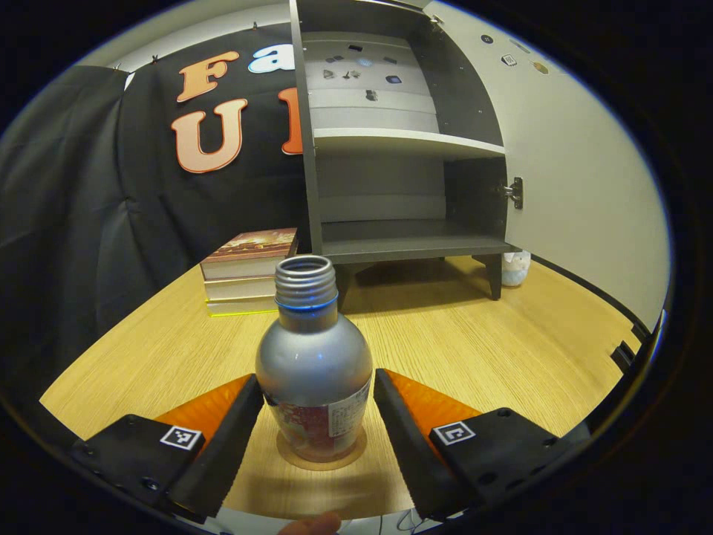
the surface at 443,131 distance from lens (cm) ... 56
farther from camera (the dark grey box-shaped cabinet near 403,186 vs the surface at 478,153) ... dark grey box-shaped cabinet near 403,186
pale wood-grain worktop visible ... Yes
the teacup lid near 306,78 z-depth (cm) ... Not in view
